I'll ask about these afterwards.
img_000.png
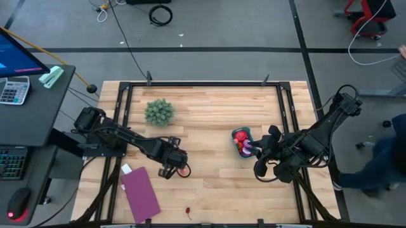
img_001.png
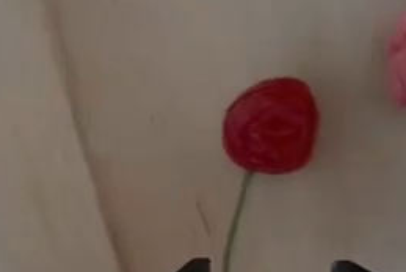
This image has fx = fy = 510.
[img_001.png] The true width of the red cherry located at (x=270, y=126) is 25 millimeters.
